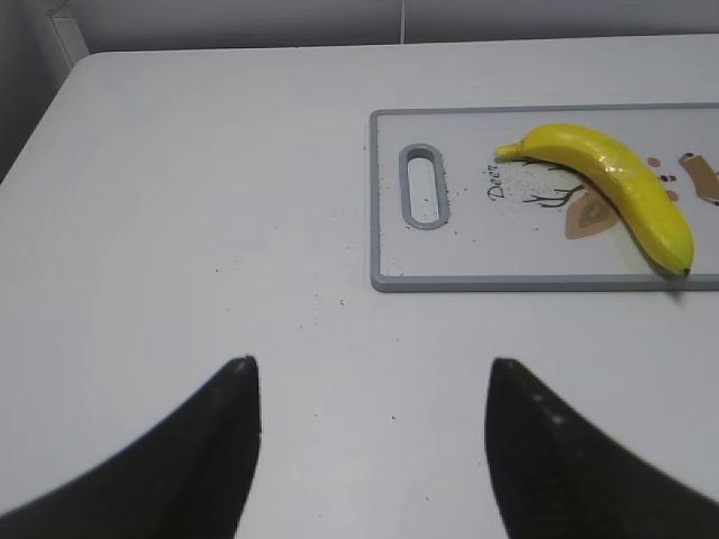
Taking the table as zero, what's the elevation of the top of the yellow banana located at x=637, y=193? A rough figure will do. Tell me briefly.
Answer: It reaches 0.04 m.
